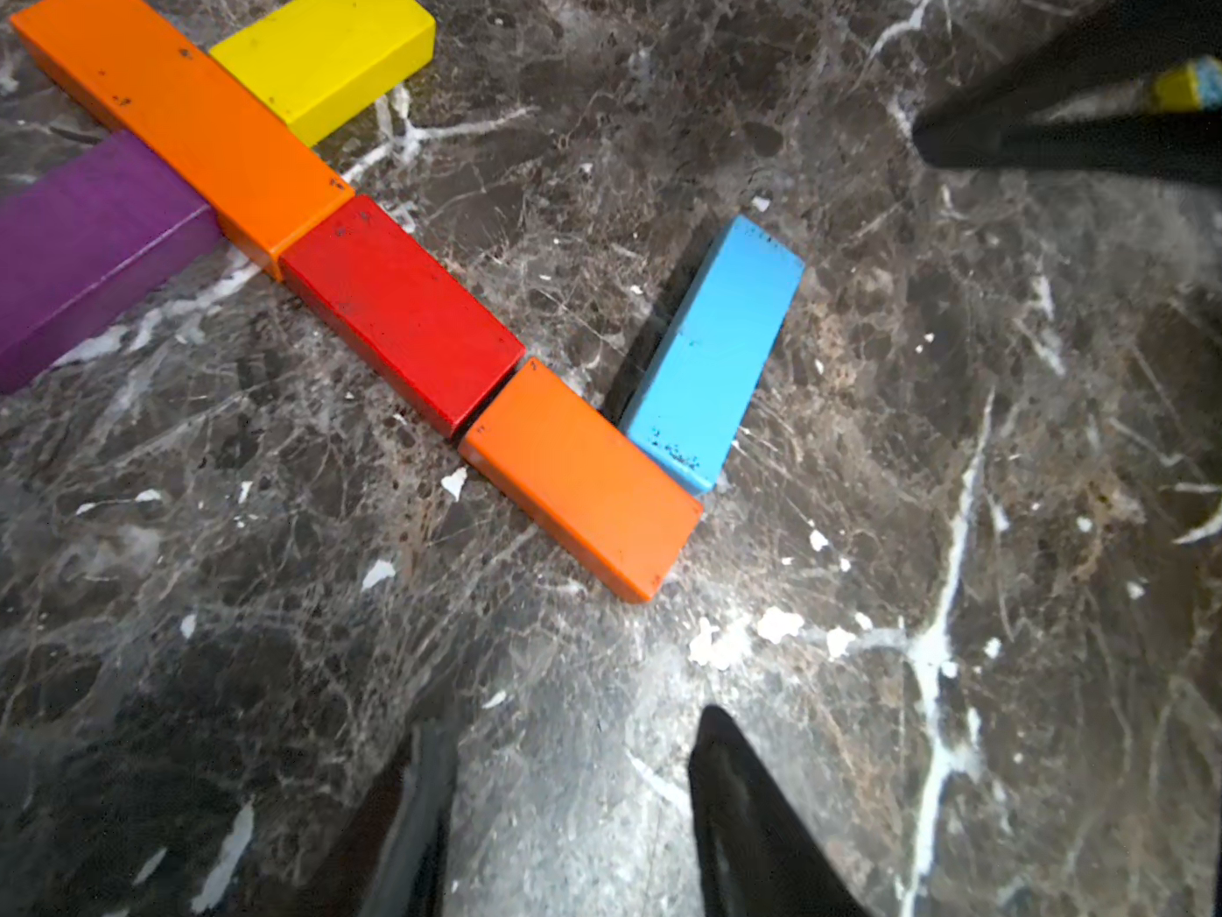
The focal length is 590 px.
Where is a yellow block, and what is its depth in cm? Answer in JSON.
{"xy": [346, 40], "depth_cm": 17.4}
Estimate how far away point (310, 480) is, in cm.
14.7
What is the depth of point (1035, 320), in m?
0.241
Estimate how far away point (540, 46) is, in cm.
21.4
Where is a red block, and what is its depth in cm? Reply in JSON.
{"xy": [363, 274], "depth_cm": 15.3}
